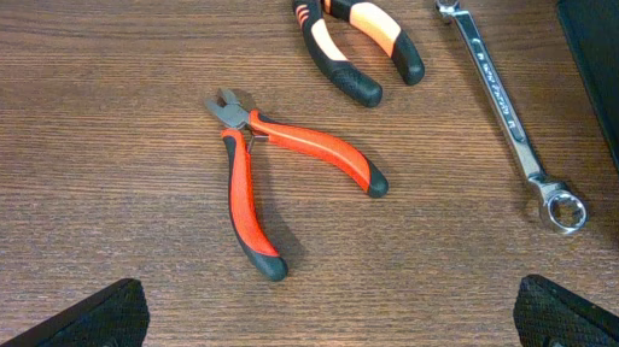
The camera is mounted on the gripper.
fingertip plane to the red pliers @ (302,140): 11.4 cm.
gripper tip distance to the wrench: 14.7 cm.
lateral correction for the red pliers @ (302,140): 1.6 cm left.
